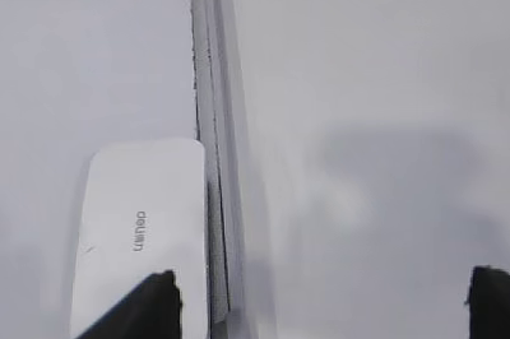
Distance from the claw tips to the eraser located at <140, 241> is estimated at 0.20 metres.
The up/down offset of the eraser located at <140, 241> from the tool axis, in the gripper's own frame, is 0.08 metres down.
